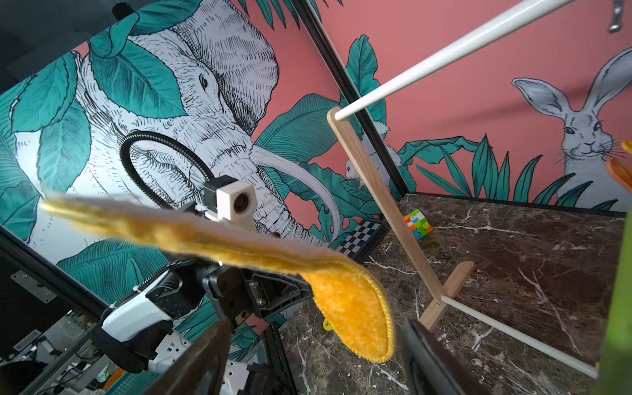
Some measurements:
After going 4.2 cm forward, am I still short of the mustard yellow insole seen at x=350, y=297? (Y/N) Y
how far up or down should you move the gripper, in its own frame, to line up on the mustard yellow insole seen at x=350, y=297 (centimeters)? 4.5 cm down
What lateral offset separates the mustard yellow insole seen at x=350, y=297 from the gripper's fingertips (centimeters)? 2.7 cm right
